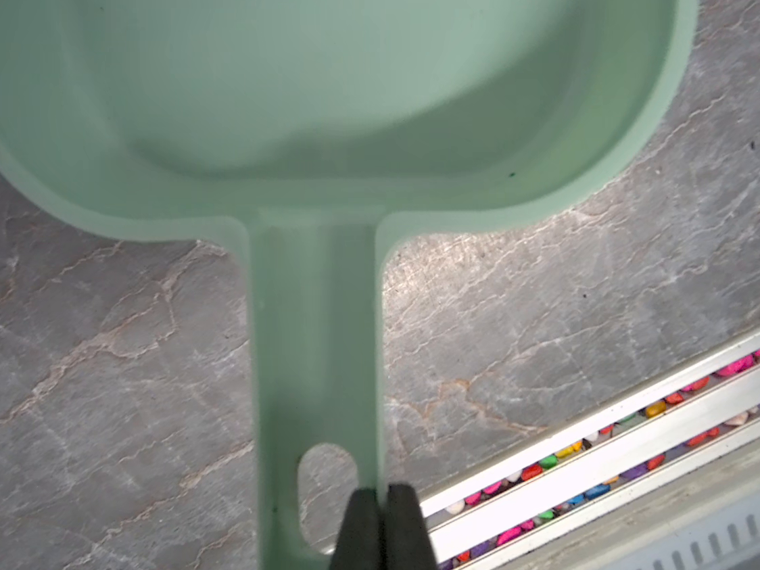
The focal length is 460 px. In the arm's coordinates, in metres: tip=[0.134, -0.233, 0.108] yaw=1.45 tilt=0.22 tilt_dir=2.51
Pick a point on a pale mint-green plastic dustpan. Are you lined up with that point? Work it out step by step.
Pale mint-green plastic dustpan: at (299, 61)
Spot straight below the gripper: (341, 317)
Gap right in the image ≈ -0.013 m
Gap up in the image ≈ 0.090 m
Image right, in the arm's axes = (cos(yaw), sin(yaw)) = (cos(1.45), sin(1.45)) = (0.121, 0.993)
Image up, in the arm's axes = (-sin(yaw), cos(yaw)) = (-0.993, 0.121)
Move = gap right · image right + gap up · image up = -0.013 · (0.121, 0.993) + 0.090 · (-0.993, 0.121) = (-0.091, -0.002) m
New position = tip + move = (0.134, -0.233) + (-0.091, -0.002) = (0.043, -0.235) m
Length of the move = √((-0.091)² + (-0.002)²) = 0.091 m
Lined up (within 0.02 m)? 0.091 ≥ 0.02, so no
